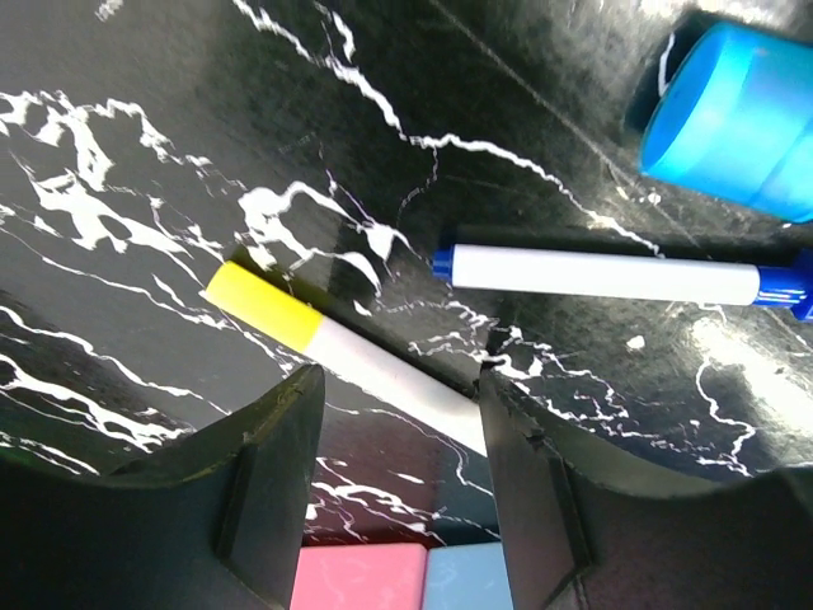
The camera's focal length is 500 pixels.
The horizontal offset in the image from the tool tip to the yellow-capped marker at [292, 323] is 3.0 centimetres left.
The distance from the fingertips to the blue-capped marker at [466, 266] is 4.7 centimetres.
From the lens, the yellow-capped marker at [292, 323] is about 13.8 centimetres away.
